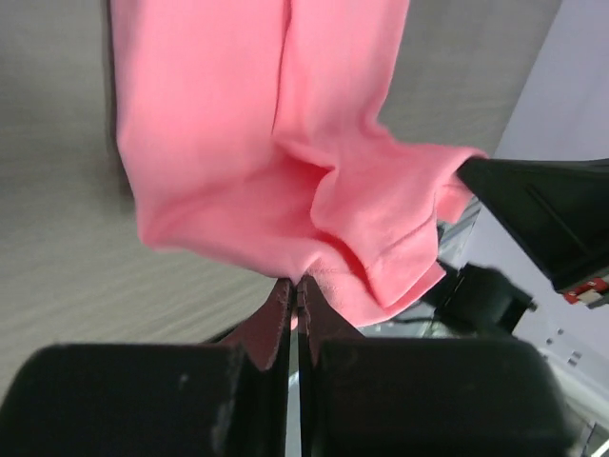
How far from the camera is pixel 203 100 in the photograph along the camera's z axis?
17.5cm

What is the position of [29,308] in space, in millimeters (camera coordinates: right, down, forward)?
(-121, 34, 162)

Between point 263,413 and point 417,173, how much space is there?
17.7 cm

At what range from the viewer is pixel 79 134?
0.475ft

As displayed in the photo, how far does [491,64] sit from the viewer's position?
1.441ft

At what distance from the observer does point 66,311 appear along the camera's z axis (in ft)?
0.577

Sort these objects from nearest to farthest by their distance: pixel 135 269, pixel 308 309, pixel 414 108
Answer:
pixel 308 309
pixel 135 269
pixel 414 108

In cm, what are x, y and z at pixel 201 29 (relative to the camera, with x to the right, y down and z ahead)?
(-4.5, -8.7, 16.0)

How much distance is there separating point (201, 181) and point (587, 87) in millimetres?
635

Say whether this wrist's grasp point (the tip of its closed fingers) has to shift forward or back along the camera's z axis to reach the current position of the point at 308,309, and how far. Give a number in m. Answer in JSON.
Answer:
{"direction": "back", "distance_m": 0.049}

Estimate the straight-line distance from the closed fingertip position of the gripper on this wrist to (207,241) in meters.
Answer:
0.046

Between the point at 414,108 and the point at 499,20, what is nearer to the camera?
the point at 414,108

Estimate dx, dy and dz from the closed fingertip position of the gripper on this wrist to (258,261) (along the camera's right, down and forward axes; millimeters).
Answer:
(-16, -6, 3)

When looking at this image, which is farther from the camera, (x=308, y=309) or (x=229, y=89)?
(x=229, y=89)

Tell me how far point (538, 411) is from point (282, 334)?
0.194 ft

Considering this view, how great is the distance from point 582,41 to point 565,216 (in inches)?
20.13

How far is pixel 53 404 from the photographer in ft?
0.099

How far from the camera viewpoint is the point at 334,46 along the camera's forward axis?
0.219 metres

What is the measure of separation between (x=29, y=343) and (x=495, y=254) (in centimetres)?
75.4

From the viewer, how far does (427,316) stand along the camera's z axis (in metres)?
0.499

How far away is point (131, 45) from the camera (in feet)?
0.465

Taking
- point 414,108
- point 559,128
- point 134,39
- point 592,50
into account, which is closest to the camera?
point 134,39

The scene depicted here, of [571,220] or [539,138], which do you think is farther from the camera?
[539,138]

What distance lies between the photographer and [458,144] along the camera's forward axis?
0.484 m

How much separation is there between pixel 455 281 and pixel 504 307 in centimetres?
6.2

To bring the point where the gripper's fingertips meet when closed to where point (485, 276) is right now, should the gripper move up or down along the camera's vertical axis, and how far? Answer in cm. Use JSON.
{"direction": "down", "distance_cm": 3.6}

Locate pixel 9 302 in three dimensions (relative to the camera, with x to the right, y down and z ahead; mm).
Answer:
(-124, 30, 154)
